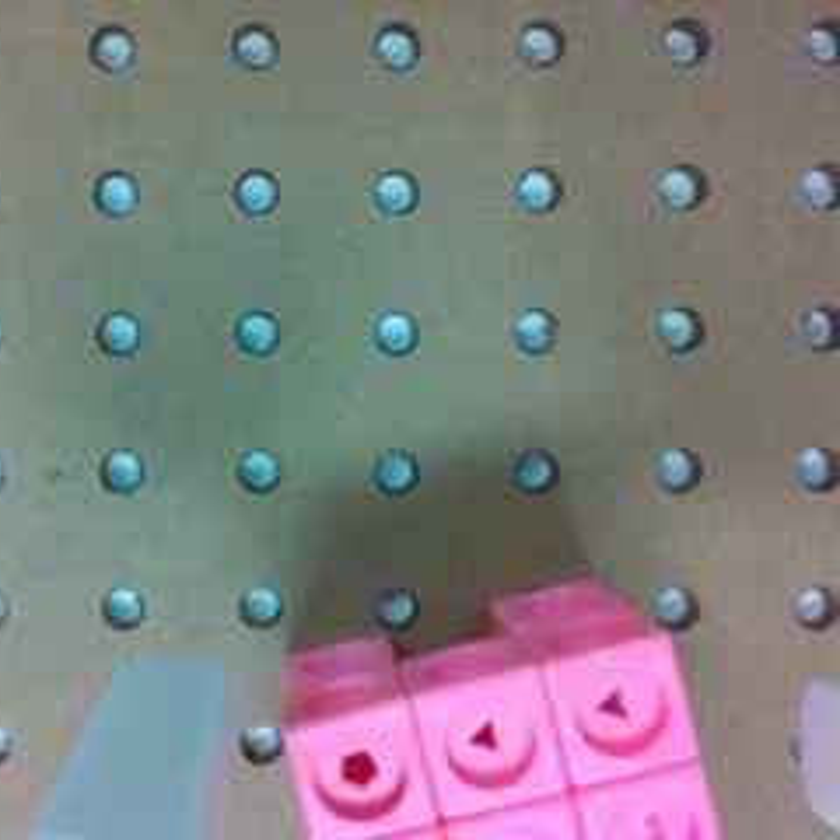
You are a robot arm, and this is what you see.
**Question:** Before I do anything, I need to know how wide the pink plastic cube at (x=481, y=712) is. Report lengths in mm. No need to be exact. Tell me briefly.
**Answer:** Around 19 mm, I'd say.

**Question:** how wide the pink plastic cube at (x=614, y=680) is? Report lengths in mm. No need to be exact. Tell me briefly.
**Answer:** 19 mm or so.

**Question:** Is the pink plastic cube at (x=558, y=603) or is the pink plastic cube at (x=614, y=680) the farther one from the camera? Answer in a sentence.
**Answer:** The farther one is the pink plastic cube at (x=558, y=603).

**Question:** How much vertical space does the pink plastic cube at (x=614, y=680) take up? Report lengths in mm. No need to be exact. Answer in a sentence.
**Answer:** It's 40 mm tall.

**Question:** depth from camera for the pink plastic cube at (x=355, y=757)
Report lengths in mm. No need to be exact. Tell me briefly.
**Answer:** Roughly 161 mm.

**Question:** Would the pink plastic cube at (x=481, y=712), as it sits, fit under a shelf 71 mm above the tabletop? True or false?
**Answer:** true

